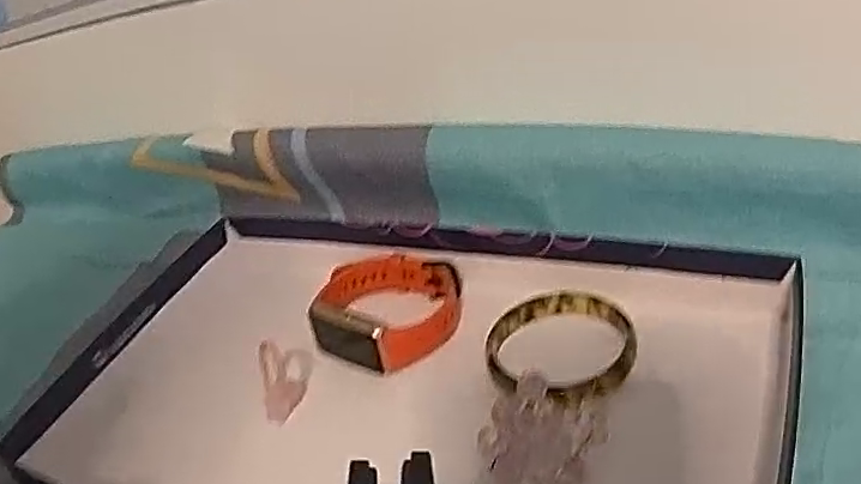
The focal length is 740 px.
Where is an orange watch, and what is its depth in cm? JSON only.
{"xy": [379, 345], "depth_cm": 30.1}
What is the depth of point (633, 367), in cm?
27.9
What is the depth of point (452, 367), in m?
0.305
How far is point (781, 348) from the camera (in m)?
0.263
